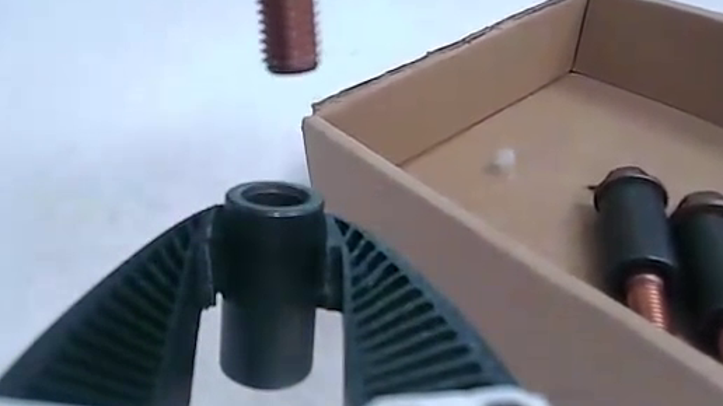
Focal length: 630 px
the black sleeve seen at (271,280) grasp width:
0.8 in.
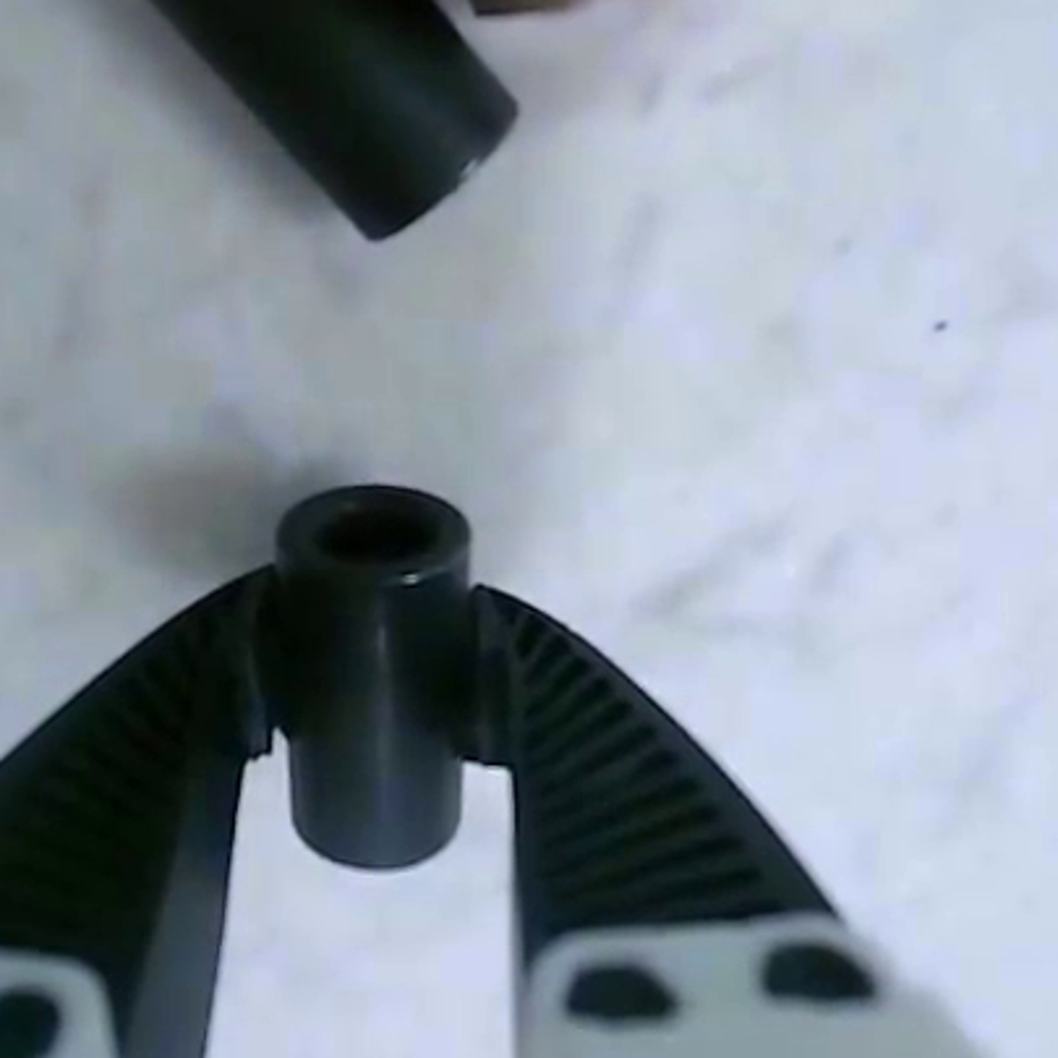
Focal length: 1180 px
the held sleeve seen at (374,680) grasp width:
0.7 in.
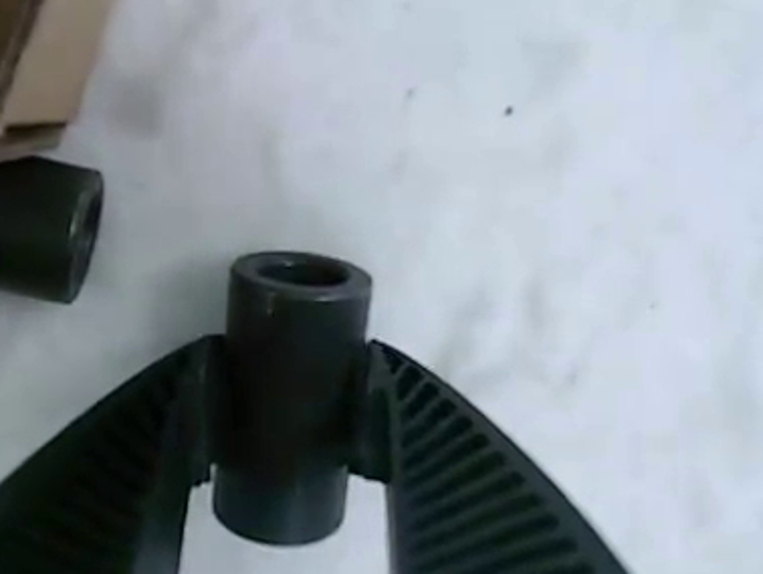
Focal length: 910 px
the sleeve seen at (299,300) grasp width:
0.6 in.
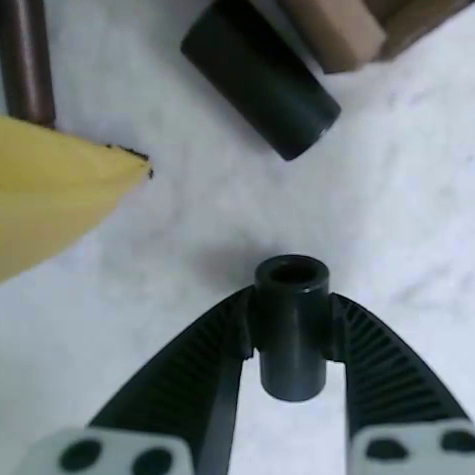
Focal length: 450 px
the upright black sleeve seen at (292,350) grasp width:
0.7 in.
